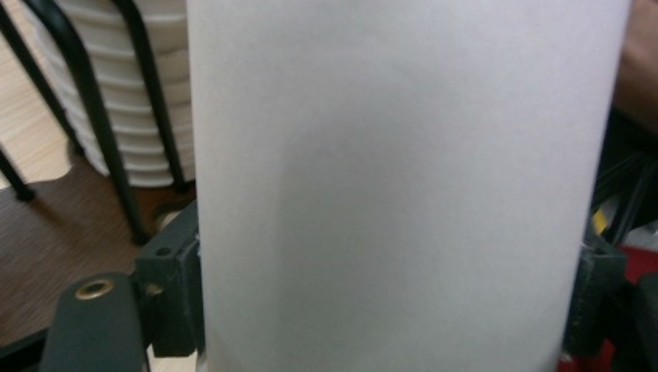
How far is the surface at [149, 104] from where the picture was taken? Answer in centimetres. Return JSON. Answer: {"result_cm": 15.2}
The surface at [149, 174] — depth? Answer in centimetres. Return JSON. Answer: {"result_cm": 18.7}
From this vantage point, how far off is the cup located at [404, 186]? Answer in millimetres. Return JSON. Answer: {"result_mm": 46}
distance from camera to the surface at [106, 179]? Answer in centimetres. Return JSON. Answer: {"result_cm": 19.1}
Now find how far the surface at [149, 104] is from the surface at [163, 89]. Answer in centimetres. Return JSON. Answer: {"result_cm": 1.1}
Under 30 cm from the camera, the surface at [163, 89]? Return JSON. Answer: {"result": true}
